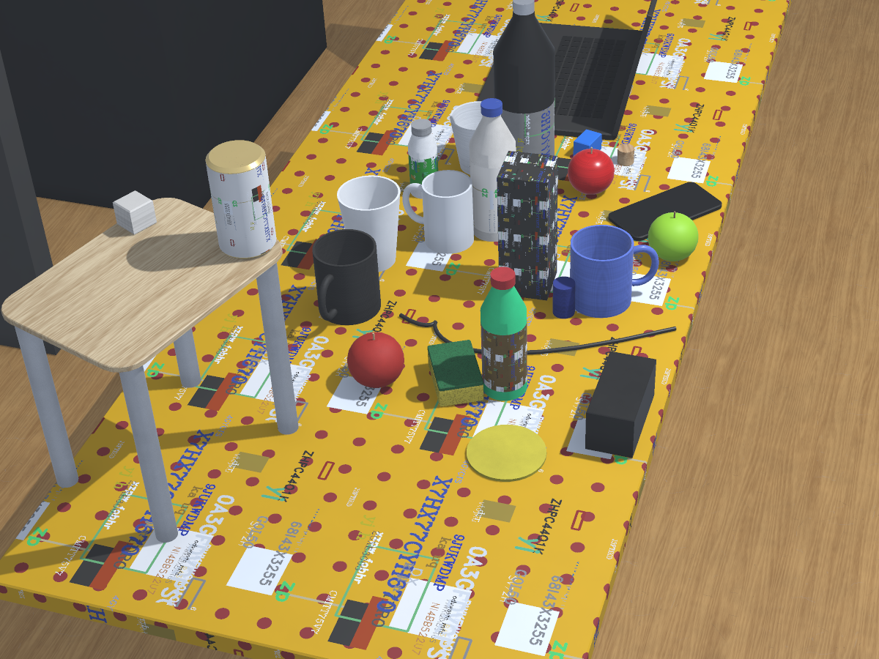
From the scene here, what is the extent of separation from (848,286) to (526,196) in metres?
1.497

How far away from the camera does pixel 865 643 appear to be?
253.5 cm

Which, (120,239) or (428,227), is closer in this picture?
(120,239)

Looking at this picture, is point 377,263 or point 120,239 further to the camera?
point 377,263

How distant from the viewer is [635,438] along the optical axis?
1.848 m

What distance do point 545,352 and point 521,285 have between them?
12.8cm

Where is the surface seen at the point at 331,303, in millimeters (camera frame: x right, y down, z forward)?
(-145, -35, 2064)

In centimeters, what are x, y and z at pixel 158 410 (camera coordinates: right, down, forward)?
(-35.9, 10.3, 195.9)

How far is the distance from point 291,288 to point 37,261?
1109 mm

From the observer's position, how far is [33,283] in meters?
1.721

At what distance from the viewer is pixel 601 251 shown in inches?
82.70

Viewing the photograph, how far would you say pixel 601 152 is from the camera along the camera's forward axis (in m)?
2.281

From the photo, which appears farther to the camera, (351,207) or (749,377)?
(749,377)

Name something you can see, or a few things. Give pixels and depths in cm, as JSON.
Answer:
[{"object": "mug", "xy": [606, 269], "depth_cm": 202.0}, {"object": "bottle", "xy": [504, 338], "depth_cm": 188.2}]

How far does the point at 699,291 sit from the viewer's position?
2.109 meters

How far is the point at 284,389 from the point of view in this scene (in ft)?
6.126

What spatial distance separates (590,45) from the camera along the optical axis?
2643 millimetres

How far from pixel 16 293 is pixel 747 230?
2.121 meters
